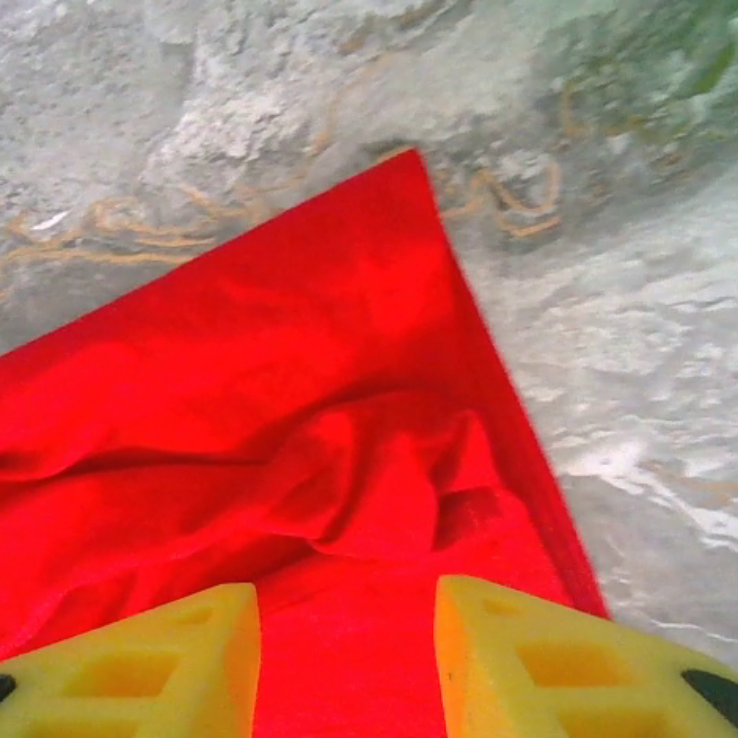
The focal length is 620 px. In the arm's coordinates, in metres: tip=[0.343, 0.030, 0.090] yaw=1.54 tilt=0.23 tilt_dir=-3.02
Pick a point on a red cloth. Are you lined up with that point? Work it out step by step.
Red cloth: at (292, 416)
Going straight down, the gripper lands at: (354, 465)
Gap right in the picture ≈ -0.016 m
Gap up in the picture ≈ 0.011 m
Picture right, in the arm's axes = (cos(yaw), sin(yaw)) = (cos(1.54), sin(1.54)) = (0.031, 1.000)
Picture up, in the arm's axes = (-sin(yaw), cos(yaw)) = (-1.000, 0.031)
Move = gap right × picture right + gap up × picture up = -0.016 × (0.031, 1.000) + 0.011 × (-1.000, 0.031) = (-0.011, -0.016) m
New position = tip + move = (0.343, 0.030) + (-0.011, -0.016) = (0.332, 0.014) m
Length of the move = √((-0.011)² + (-0.016)²) = 0.019 m
Lined up (within 0.02 m)? 0.019 < 0.02, so yes
